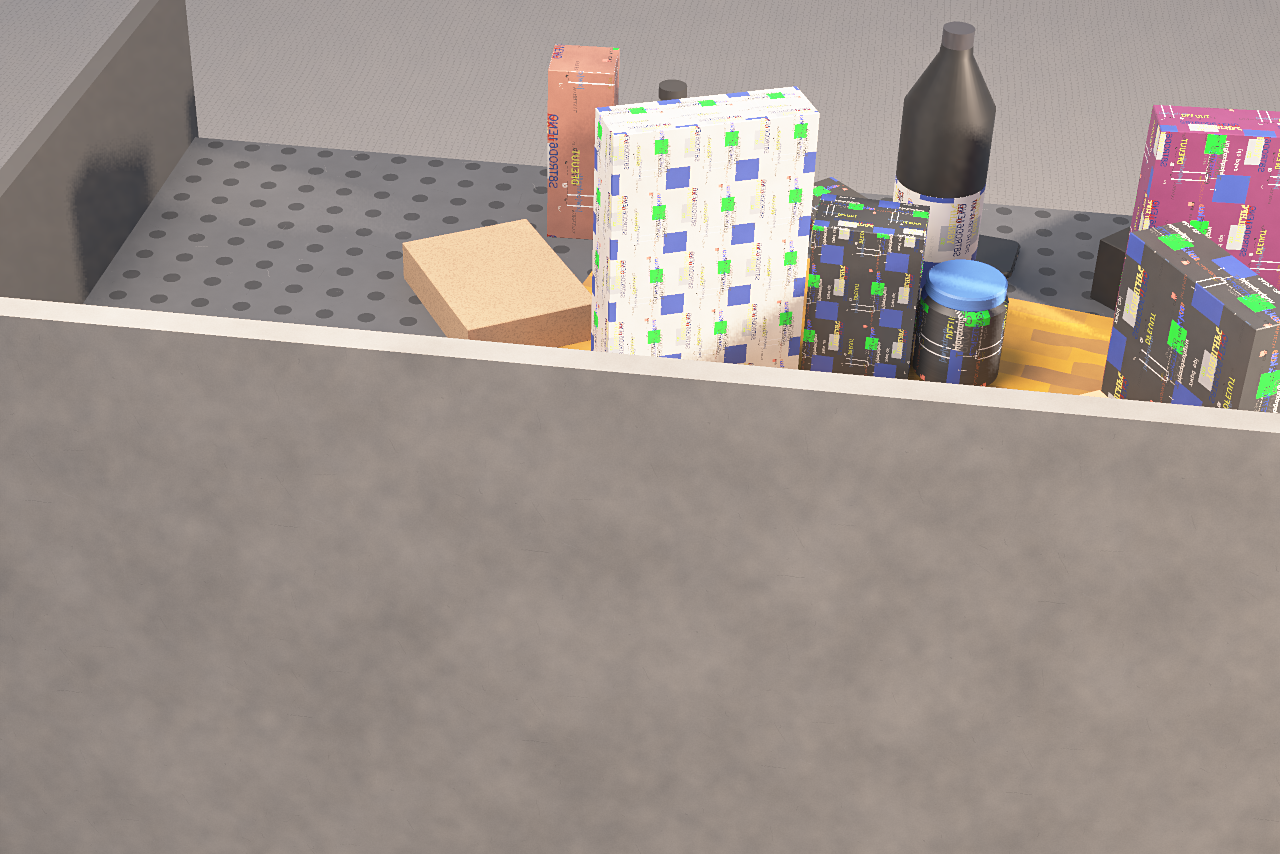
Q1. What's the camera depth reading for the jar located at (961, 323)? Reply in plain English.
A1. Around 6.4 feet.

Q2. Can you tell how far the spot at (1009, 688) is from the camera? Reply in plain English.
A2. Its depth is about 4.2 feet.

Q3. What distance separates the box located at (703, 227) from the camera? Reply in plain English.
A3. That's 6.2 feet.

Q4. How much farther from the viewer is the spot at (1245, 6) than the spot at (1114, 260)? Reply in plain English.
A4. Looks like 7.6 feet.

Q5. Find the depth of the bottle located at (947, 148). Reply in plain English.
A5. Close to 6.5 feet.

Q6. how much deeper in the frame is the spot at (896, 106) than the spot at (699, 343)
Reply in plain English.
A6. Roughly 6.6 feet.

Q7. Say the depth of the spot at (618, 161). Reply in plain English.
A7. Depth: 6.0 feet.

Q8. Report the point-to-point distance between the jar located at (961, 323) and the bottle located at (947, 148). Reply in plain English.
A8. Roughly 0.5 feet in a straight line.

